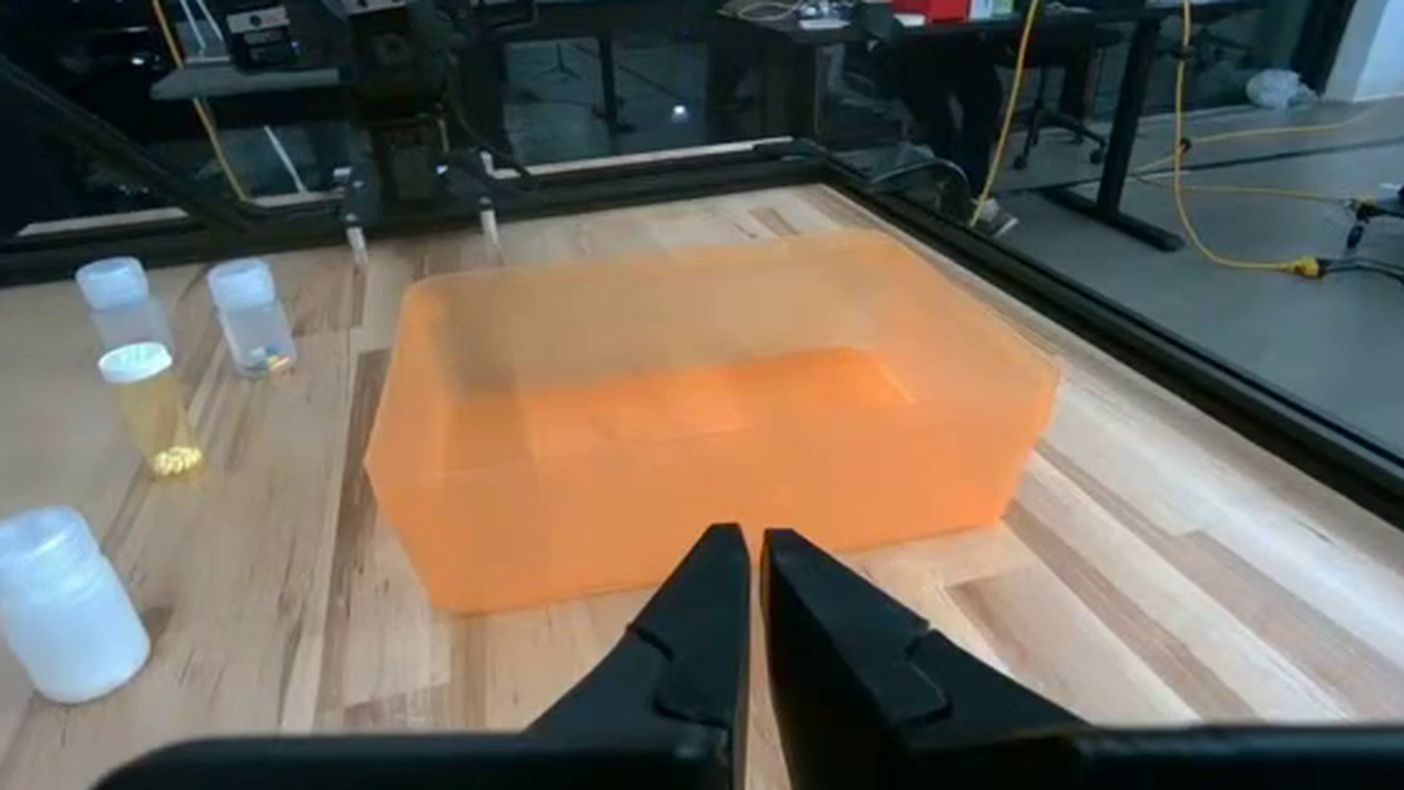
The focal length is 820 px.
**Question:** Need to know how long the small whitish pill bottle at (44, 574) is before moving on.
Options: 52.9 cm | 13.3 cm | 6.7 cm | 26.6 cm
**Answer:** 6.7 cm

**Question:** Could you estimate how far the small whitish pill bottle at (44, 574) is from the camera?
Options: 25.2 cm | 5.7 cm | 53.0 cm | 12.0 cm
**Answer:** 25.2 cm

